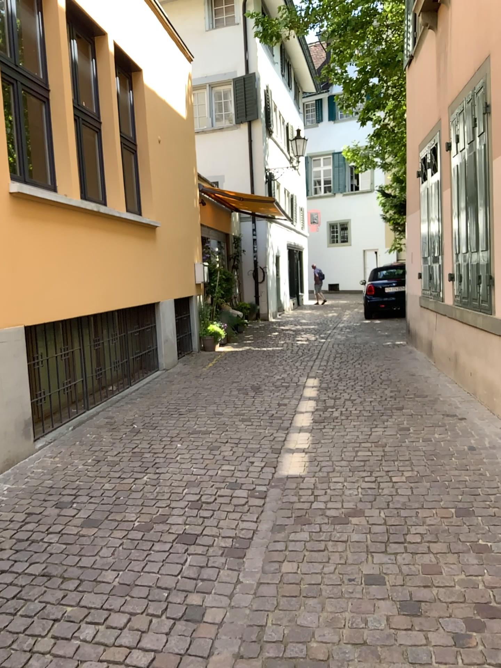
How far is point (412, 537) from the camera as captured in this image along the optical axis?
2.85 m

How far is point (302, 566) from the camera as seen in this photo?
2670 mm

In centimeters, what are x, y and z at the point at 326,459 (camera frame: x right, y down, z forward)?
(55, 93, 409)

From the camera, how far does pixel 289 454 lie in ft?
13.9

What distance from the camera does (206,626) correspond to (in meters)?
2.26

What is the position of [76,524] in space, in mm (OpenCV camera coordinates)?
(-995, 1089, 3166)

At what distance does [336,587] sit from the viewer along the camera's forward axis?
2.48 meters

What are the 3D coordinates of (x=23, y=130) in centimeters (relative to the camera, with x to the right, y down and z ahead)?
(-175, -155, 430)

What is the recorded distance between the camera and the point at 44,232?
455 centimetres

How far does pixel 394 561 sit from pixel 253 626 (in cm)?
78

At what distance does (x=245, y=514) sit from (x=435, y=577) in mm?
1157

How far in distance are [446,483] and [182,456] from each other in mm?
1885

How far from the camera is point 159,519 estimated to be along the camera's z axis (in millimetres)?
3219

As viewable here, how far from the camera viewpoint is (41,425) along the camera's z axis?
4.84m

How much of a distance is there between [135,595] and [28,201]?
10.4 feet

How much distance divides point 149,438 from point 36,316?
4.42 feet

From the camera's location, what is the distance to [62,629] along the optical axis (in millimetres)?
2270
